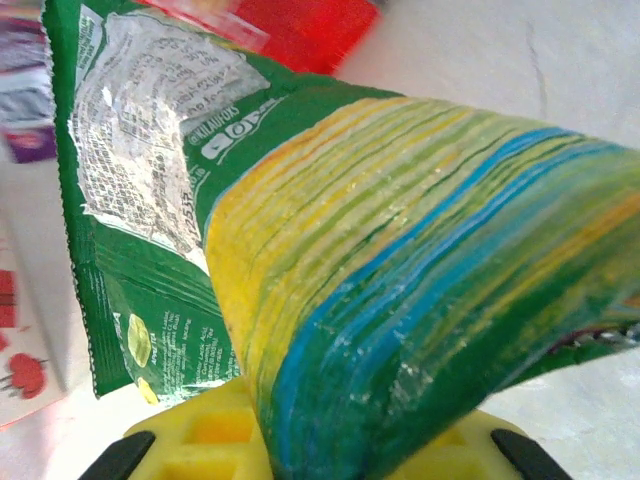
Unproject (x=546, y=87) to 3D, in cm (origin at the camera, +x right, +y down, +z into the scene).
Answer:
(10.0, -6.6, 16.8)

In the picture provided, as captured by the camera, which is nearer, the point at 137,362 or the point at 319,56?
the point at 137,362

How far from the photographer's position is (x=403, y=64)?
18.8 centimetres

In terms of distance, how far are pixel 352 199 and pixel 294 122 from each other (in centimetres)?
2.1

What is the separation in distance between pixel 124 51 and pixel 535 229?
3.81 inches

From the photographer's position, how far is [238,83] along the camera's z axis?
0.08 metres

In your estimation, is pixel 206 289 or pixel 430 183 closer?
pixel 430 183

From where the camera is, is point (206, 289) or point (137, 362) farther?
point (137, 362)

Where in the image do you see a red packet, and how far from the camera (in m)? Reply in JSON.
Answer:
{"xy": [310, 26], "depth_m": 0.159}

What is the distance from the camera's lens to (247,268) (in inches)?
2.41

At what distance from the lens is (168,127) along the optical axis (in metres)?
0.08

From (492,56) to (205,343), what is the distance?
0.17 meters

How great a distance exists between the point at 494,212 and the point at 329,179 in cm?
2.4

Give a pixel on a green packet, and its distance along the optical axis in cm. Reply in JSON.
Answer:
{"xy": [380, 270], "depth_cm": 5.2}

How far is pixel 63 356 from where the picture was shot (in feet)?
1.07

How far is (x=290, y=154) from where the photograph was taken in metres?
0.07

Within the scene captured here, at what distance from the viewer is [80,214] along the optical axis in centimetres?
11.2

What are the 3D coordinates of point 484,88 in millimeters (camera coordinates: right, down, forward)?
(77, -69, 177)

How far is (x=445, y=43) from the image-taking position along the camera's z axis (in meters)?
0.18
